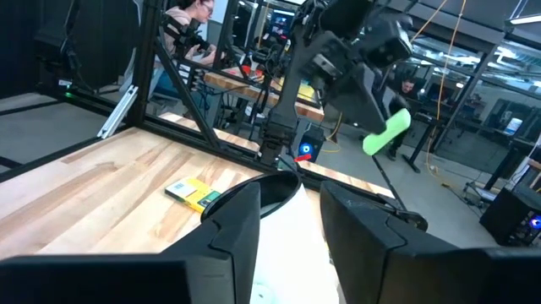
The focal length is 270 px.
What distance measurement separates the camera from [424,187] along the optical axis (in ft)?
11.777

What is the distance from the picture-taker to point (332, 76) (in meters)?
0.318

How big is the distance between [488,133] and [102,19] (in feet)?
17.828

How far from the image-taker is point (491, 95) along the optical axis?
4.102 metres

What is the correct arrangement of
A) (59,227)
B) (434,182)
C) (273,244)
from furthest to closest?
(434,182) → (59,227) → (273,244)

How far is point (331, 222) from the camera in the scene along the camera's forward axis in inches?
3.72

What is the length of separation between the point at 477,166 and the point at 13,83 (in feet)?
19.968

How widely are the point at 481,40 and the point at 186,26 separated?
13.693ft

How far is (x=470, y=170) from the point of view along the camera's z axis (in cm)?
448.1

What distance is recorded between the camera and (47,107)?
2369mm

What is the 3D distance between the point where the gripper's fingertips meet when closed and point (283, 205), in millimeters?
131

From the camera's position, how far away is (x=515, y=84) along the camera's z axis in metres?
3.986

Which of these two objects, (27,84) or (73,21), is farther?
(27,84)

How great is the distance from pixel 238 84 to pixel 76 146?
3.968 ft

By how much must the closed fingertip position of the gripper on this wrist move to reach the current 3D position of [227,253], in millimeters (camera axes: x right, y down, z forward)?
(-19, 4, -51)

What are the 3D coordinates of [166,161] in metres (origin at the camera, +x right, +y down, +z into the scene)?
(-0.226, 0.026, 0.603)

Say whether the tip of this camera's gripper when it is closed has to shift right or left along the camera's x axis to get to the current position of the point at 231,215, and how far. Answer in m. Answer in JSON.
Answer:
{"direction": "left", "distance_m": 0.021}

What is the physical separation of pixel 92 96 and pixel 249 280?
2.767ft

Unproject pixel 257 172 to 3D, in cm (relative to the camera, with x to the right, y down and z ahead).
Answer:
(-3.0, 5.7, 69.0)

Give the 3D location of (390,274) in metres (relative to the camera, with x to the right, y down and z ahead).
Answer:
(0.026, 0.027, 0.059)

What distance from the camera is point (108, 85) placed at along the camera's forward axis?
316.4 centimetres

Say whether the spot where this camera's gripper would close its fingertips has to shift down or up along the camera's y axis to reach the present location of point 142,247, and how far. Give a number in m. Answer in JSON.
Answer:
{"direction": "down", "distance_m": 0.118}

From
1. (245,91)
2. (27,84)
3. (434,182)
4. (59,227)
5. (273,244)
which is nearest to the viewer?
(273,244)

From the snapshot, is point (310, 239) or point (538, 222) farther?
point (538, 222)

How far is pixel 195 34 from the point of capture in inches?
70.31

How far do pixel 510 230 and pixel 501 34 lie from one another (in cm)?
275.7

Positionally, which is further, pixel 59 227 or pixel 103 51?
pixel 103 51
